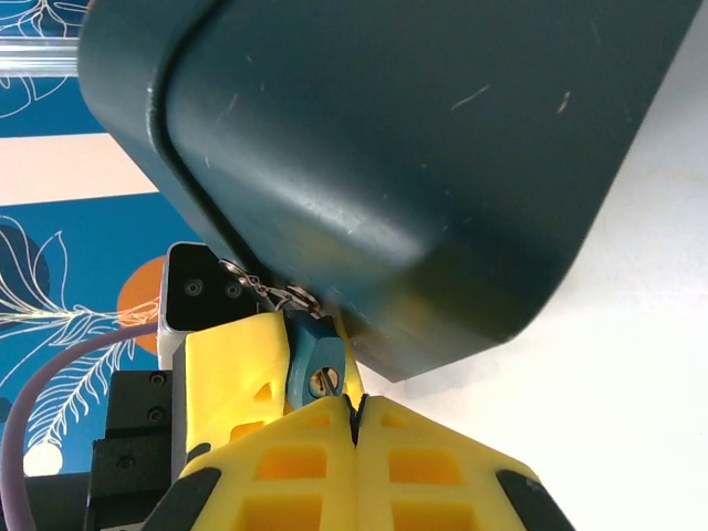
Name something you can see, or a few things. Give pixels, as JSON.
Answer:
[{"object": "fine chain", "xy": [257, 283]}]

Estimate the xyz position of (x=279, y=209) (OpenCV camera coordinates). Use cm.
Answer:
(-1.2, -0.9, 6.9)

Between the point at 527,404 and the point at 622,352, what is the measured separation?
0.079 metres

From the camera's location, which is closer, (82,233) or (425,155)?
(425,155)

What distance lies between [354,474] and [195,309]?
0.147 meters

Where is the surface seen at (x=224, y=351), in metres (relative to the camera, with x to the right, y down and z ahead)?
(-0.035, 0.023, 0.118)

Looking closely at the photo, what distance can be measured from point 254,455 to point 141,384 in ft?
0.386

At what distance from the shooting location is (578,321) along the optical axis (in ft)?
0.655

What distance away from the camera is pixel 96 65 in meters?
0.068

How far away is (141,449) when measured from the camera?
15.3 cm

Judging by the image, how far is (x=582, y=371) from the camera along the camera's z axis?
0.201 m

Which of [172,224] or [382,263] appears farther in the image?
[172,224]

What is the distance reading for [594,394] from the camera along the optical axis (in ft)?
0.643

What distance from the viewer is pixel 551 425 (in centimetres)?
22.7

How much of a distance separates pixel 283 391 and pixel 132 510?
3.30 inches

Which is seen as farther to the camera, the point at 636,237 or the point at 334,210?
the point at 636,237

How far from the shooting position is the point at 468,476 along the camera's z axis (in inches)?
2.48

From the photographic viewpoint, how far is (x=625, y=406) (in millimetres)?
180
